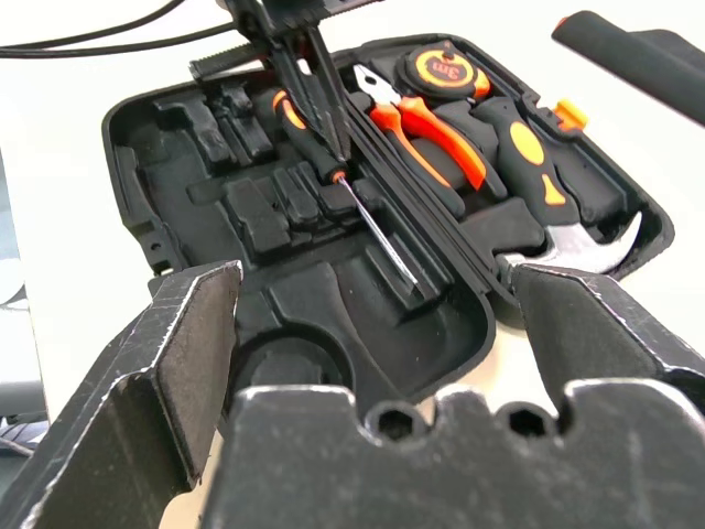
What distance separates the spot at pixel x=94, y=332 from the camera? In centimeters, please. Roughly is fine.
roughly 22 centimeters

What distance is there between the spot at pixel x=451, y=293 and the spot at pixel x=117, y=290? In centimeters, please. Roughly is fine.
roughly 17 centimeters

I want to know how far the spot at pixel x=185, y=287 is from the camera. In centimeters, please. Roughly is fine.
roughly 7 centimeters

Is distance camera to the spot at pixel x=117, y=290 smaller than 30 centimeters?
yes

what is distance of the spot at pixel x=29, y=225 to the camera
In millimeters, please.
roughly 246 millimeters

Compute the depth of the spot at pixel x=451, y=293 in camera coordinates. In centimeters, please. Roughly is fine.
roughly 23 centimeters

